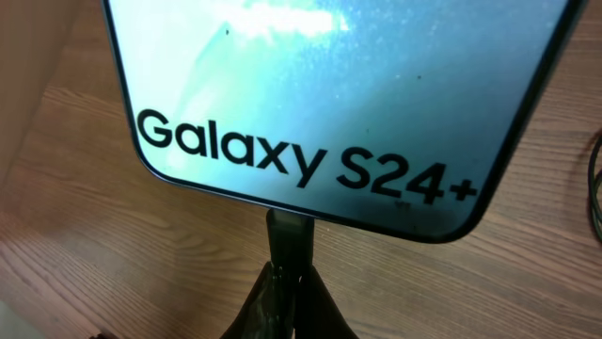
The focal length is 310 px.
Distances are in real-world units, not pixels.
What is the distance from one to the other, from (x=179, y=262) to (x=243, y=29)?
48.1cm

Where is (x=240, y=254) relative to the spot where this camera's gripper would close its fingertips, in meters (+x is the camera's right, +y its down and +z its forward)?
(-0.083, 0.089, 0.341)

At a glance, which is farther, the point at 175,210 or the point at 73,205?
the point at 73,205

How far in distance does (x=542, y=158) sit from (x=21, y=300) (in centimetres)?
86.2

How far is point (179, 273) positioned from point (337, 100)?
1.586ft

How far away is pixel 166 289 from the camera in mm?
465

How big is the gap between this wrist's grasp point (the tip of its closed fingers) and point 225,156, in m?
0.051

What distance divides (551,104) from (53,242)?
810 millimetres

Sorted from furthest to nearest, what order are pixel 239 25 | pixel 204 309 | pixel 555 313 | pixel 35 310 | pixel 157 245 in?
pixel 35 310 → pixel 157 245 → pixel 204 309 → pixel 555 313 → pixel 239 25

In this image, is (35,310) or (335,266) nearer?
(335,266)

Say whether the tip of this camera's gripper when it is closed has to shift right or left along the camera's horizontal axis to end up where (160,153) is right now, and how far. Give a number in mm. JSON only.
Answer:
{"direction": "left", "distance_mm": 30}

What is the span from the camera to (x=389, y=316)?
35.6 centimetres

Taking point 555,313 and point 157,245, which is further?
point 157,245

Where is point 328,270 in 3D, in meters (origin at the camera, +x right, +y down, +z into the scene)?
(0.039, 0.131, 0.390)

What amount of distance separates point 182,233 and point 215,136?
45.7 centimetres

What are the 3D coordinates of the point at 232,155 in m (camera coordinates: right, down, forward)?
(-0.013, -0.002, 0.062)

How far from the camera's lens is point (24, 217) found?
61.0cm

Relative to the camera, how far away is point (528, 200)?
13.09 inches

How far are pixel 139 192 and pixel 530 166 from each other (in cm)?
56.2

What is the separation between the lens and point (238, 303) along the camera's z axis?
16.62 inches

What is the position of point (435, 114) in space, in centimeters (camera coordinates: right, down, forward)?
(2.2, -0.9, 5.0)

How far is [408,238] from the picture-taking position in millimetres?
61

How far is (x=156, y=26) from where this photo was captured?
5.4 cm

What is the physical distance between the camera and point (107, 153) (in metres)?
0.565

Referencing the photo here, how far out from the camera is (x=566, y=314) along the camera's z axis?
30.4cm

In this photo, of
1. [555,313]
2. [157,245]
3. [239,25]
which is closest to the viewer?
[239,25]

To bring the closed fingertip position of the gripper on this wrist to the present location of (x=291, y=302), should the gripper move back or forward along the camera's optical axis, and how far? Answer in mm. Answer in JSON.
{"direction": "back", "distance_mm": 19}
